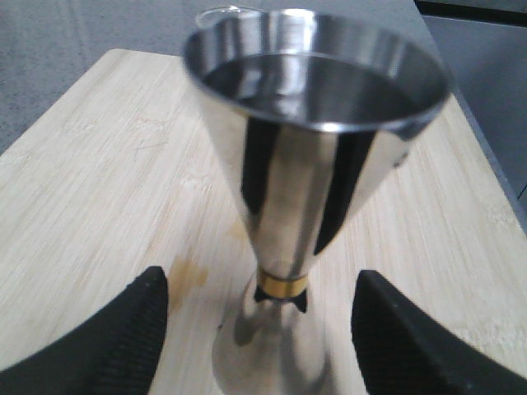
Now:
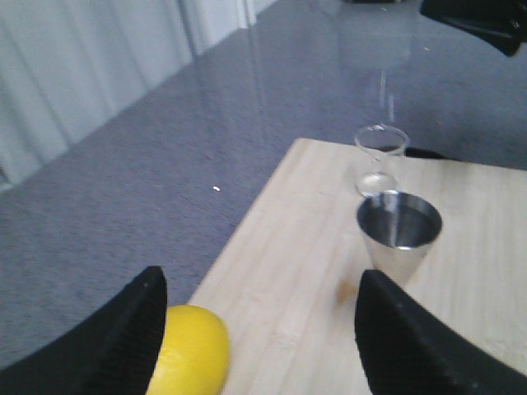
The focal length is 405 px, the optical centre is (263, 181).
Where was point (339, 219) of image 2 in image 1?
[175, 157]
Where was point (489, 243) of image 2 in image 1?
[403, 174]
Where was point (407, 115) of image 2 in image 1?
hidden
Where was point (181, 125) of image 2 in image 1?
out of view
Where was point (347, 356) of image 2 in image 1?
out of view
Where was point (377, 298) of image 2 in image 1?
on the gripper
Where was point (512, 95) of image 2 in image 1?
[382, 16]
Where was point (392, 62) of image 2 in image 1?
out of view
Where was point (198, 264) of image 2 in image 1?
out of view
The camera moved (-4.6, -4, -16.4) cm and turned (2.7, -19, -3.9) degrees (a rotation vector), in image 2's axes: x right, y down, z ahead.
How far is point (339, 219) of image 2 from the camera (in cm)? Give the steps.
Same point in image 1: (175, 157)
Lens distortion: small
Without the rotation = (175, 157) rotated by (-2.7, 19, 3.9) degrees = (312, 175)
Shift in y = 175 − 219 = -44 px
Pixels from centre = 175 − 181 = -6 px
Depth = (focal length × move down − pixels from centre × move ahead) / shift = (405 × (-4) − (-6) × (-16.4)) / (-44) = (-1620 − 98.4) / (-44) = -1718.4 / (-44) = 39.1 cm
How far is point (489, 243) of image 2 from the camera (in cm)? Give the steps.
Same point in image 1: (403, 174)
Lens distortion: small
Without the rotation = (403, 174) rotated by (-2.7, 19, 3.9) degrees = (580, 210)
Shift in x = 580 − 489 = 91 px
Pixels from centre = 580 − 263 = 317 px
Depth = (focal length × move right − pixels from centre × move ahead) / shift = (405 × (-4.6) − 317 × (-16.4)) / 91 = (-1863 − (-5198.8)) / 91 = 3335.8 / 91 = 36.7 cm
